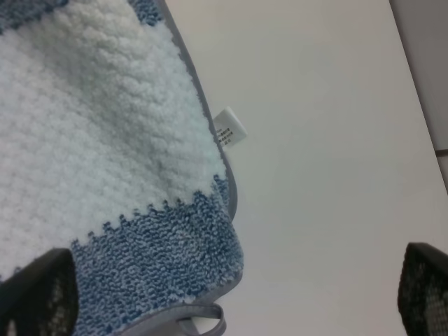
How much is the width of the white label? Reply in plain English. About 1.5 cm.
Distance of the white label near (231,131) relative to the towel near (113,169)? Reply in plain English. I'd say 7.5 cm.
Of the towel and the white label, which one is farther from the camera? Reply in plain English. The white label.
